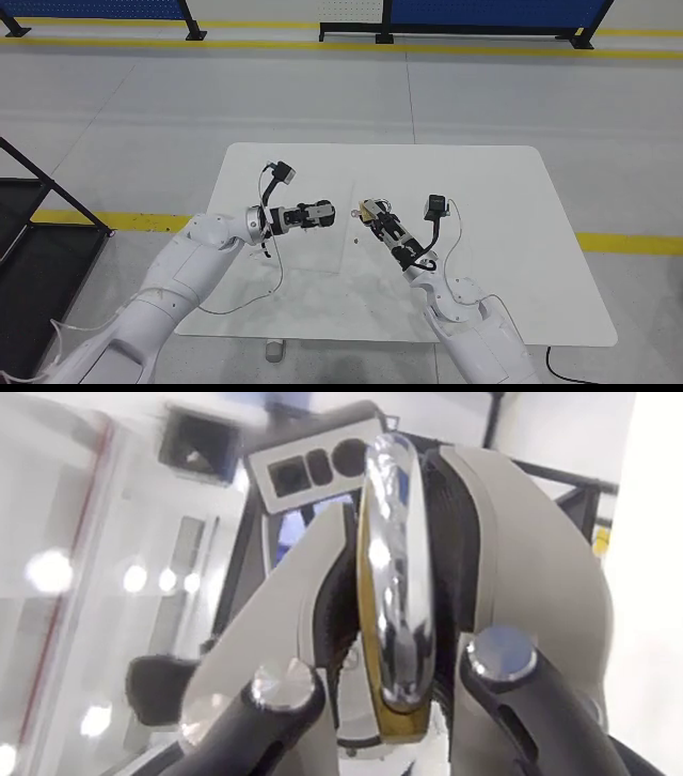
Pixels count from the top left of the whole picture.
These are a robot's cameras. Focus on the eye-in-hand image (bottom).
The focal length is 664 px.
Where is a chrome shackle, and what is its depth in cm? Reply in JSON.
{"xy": [393, 592], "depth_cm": 10.0}
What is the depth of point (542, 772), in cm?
7.7
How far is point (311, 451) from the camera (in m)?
0.286
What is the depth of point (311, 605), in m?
0.101
